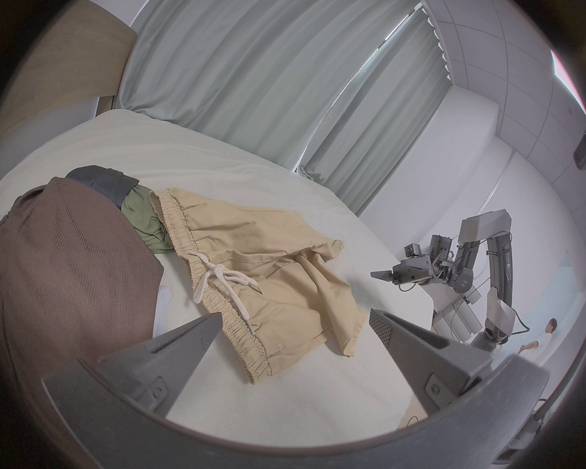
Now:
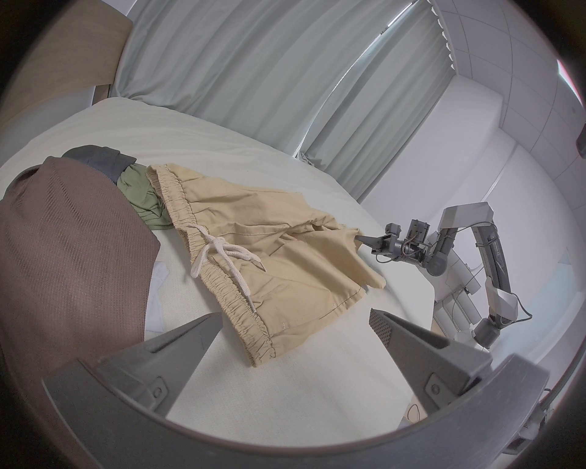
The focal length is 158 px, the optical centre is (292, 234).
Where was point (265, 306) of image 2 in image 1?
[262, 329]
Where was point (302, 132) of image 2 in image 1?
[301, 147]
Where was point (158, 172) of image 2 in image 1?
[160, 198]
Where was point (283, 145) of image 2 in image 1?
[283, 160]
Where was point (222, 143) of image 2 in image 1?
[222, 160]
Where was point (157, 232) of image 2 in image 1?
[160, 256]
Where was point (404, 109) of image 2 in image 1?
[402, 122]
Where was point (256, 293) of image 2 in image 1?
[254, 317]
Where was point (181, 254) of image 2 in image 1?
[183, 279]
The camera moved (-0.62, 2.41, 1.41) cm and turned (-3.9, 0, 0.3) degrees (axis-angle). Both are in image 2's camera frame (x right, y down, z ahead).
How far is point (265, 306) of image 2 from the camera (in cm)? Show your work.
In image 1: (262, 329)
Lens distortion: too large to triangulate
Depth by eye ≈ 17.4 cm
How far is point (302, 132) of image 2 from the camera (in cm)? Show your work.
In image 1: (301, 147)
Lens distortion: too large to triangulate
Depth by eye ≈ 116.8 cm
